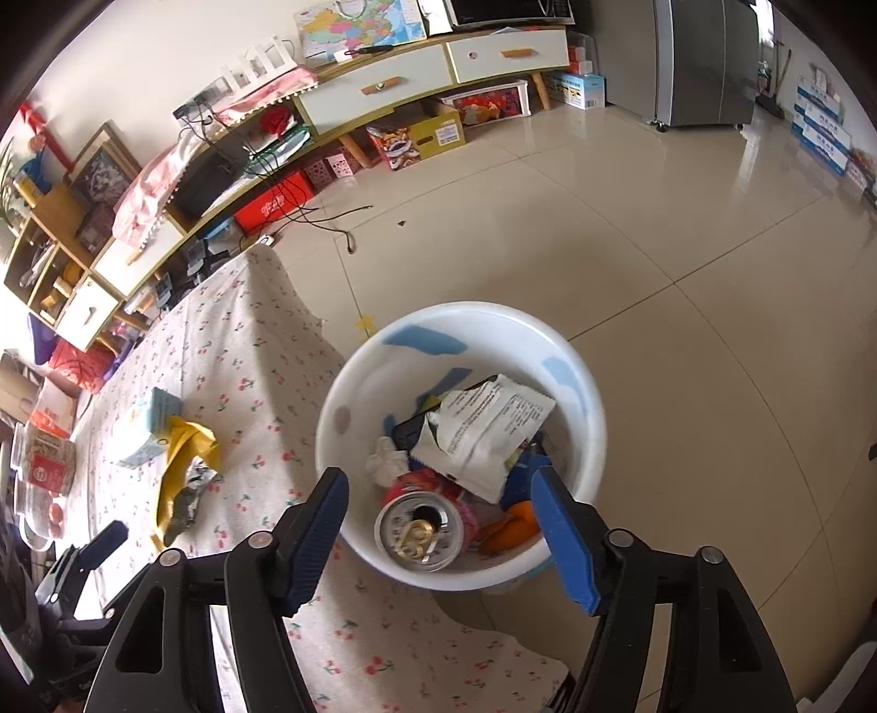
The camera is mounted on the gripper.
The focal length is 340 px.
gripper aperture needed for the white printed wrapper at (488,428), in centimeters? Close to 7cm.
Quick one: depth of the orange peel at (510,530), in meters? The depth is 0.22m.
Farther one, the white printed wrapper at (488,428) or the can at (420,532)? My answer is the white printed wrapper.
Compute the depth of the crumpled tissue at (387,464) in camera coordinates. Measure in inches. About 10in from the camera.
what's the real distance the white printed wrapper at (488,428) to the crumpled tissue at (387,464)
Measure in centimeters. About 9cm.
